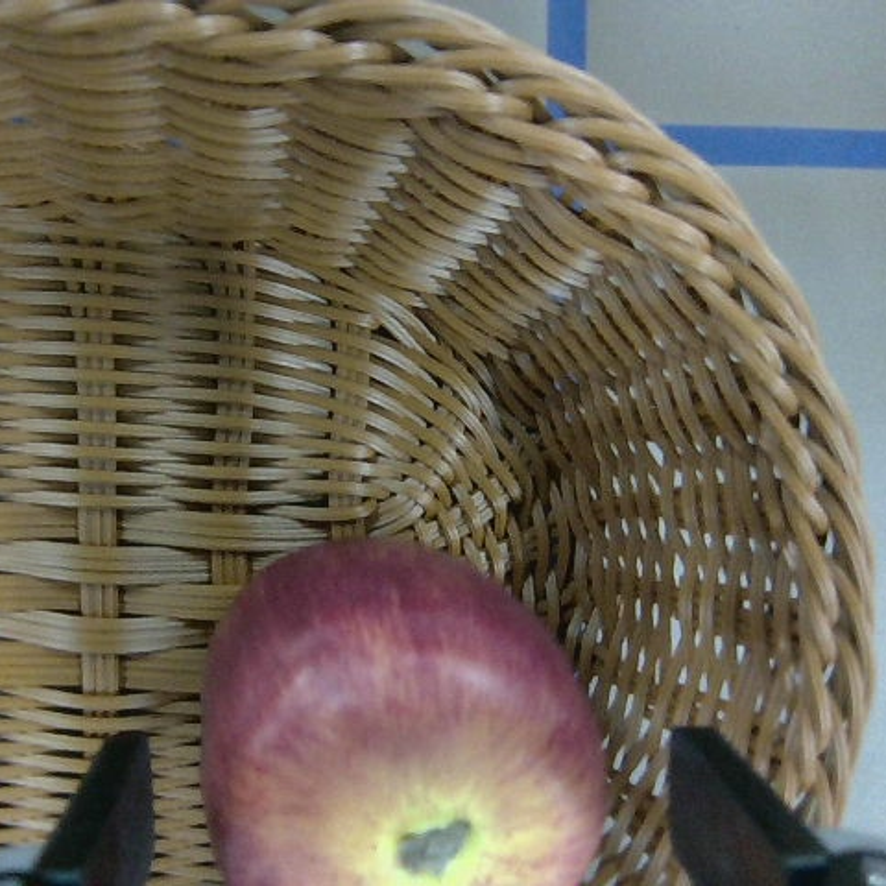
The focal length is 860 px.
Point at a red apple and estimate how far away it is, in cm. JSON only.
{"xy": [401, 737], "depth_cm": 15.4}
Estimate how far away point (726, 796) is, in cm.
12.3
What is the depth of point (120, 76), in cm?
15.3
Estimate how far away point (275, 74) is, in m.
0.148
